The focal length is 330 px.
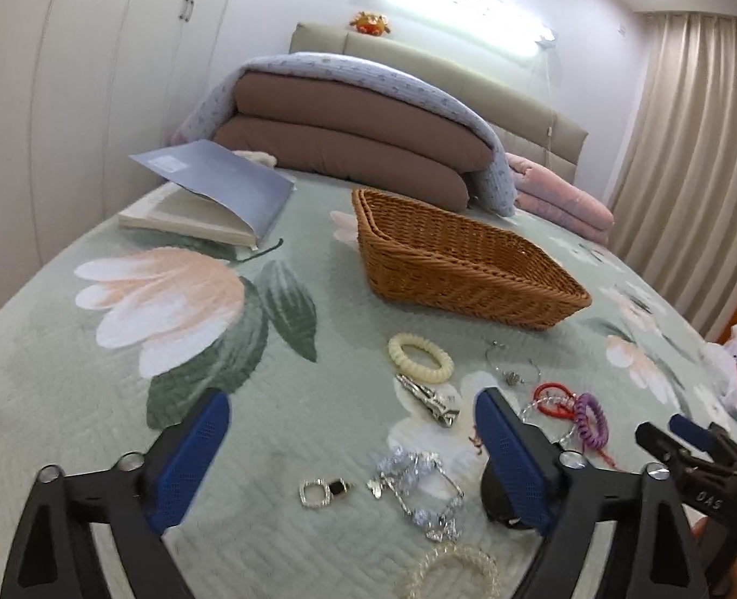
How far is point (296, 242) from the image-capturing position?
1.232 feet

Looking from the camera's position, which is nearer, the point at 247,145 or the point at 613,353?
the point at 613,353

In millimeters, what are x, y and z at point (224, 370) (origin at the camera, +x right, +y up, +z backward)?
(-92, -46, -196)

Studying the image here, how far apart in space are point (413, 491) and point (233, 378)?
0.420 feet

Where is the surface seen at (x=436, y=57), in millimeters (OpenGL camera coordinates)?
(390, 1339, -1469)

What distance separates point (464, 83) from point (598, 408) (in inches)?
72.51

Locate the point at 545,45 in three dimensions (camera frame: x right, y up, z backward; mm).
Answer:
(1185, 1653, -1474)

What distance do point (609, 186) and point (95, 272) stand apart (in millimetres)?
2870

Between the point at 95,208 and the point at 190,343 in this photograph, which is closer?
the point at 190,343

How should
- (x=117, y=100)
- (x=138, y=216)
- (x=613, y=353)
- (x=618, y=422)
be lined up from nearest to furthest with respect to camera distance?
(x=618, y=422) < (x=138, y=216) < (x=613, y=353) < (x=117, y=100)

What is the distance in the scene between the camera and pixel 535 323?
0.36m

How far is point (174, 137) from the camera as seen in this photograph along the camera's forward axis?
2.113 ft

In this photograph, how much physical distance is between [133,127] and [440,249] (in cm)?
141.0

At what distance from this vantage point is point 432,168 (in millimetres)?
734

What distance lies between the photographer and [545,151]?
1.73 m

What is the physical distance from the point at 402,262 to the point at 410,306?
65 millimetres

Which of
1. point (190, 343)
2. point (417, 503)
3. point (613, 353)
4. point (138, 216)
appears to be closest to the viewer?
point (417, 503)

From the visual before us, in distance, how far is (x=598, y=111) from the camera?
168.3 centimetres

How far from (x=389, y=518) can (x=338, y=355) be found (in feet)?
0.41

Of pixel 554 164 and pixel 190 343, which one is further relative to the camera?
pixel 554 164

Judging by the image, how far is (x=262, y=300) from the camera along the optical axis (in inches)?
10.53

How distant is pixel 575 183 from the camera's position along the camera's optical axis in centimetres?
201.8

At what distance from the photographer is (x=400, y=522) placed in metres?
0.14
